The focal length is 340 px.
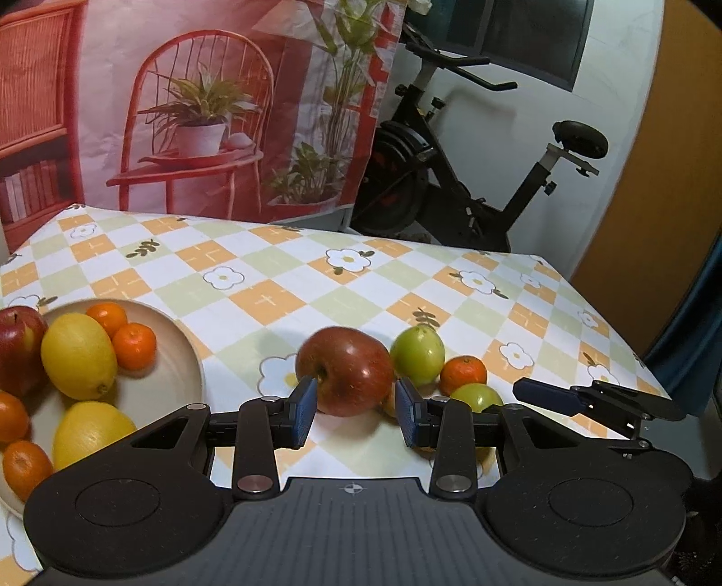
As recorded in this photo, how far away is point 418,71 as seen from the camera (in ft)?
3.604

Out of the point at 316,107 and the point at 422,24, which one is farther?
the point at 422,24

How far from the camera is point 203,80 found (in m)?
0.600

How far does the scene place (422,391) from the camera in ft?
0.870

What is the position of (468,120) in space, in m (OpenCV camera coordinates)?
(0.505, -0.816, 1.268)

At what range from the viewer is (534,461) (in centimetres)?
6.1

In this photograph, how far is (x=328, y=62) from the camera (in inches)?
32.68

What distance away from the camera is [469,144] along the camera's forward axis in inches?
51.57

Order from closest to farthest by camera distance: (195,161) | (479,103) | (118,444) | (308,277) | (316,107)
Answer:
(118,444)
(308,277)
(195,161)
(316,107)
(479,103)

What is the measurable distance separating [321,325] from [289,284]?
6.7 cm

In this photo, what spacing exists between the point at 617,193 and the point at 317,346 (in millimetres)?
838

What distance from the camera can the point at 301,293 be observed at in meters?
0.339

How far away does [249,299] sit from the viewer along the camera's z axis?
1.029 ft

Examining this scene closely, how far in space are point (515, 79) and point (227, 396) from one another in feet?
4.968

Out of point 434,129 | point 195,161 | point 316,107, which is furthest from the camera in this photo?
point 434,129

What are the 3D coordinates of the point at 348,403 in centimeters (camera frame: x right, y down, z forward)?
(-0.4, 6.1, 20.5)

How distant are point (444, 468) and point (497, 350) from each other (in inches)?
11.53

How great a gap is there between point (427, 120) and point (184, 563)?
1380 mm

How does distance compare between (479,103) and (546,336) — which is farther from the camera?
(479,103)

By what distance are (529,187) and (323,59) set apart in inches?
30.96

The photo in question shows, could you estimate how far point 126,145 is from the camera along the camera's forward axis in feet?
1.812

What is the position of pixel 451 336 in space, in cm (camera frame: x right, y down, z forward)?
(9.8, 3.2, 33.3)

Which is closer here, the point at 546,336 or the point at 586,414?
the point at 586,414
